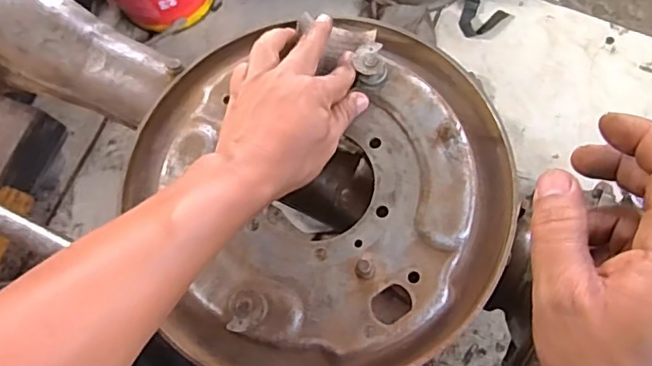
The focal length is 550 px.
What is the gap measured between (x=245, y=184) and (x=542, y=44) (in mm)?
659

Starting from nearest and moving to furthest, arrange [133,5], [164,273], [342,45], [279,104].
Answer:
[164,273]
[279,104]
[342,45]
[133,5]

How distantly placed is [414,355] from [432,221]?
9.7 cm

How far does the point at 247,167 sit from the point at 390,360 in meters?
0.168

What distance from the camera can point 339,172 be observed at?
1.542 feet

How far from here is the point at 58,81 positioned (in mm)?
524

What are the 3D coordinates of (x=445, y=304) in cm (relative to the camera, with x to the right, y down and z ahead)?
(8.7, 8.8, 39.5)

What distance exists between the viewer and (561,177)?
0.236 metres

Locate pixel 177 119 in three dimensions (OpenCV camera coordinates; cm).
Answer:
(-12.4, -5.3, 48.1)

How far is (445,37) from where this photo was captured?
2.807ft

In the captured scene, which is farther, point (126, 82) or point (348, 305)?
point (126, 82)

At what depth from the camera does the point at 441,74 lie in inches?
18.32

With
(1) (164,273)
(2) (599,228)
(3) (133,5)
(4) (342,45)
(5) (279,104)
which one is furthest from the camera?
(3) (133,5)

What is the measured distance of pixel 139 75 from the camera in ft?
1.635

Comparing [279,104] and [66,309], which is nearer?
[66,309]

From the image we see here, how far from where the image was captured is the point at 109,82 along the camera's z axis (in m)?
0.504

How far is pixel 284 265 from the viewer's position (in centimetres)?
42.0

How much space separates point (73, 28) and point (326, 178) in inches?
10.14

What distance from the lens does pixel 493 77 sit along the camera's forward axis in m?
0.828

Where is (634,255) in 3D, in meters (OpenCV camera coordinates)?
(0.122, 0.029, 0.208)

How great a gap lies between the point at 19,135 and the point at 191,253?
45.8cm

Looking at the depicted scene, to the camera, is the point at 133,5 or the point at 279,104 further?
the point at 133,5

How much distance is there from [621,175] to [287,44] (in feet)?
0.904
